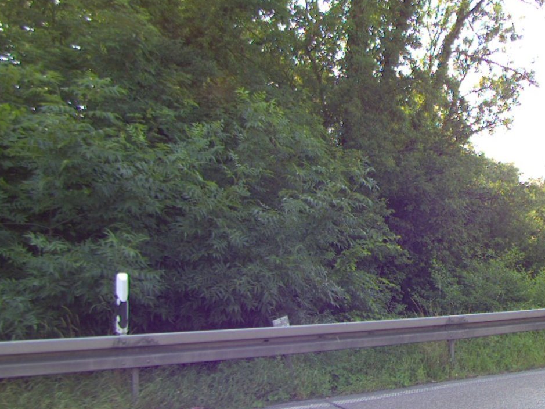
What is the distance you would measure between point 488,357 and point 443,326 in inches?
36.3

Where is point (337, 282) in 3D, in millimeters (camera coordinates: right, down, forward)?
(1093, 1250, 9511)

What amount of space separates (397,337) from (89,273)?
3549mm

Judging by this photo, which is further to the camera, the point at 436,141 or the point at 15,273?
the point at 436,141

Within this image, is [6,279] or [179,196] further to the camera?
[179,196]

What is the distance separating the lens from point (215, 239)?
23.3 feet

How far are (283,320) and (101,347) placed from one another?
1864 mm

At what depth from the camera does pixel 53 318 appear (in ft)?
23.2

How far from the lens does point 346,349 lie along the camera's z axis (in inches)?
281

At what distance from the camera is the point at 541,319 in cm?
786

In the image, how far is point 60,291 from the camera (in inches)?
255

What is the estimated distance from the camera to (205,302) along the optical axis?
702 centimetres

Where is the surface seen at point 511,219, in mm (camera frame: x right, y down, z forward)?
(9043, 491, 20553)

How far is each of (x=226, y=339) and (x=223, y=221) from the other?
5.73 feet

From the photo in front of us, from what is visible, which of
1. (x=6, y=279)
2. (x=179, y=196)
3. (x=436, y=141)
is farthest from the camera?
(x=436, y=141)

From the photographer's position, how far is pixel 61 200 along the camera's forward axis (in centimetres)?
814

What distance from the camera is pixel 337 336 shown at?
6.48 meters

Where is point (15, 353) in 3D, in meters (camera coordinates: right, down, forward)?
(-2.21, 1.27, 5.43)

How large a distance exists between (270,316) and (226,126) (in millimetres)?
4579

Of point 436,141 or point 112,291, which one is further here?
point 436,141

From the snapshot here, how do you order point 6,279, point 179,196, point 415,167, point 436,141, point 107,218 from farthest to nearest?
point 436,141, point 415,167, point 179,196, point 107,218, point 6,279

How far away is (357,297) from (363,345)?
2482 mm

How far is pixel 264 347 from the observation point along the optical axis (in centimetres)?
617
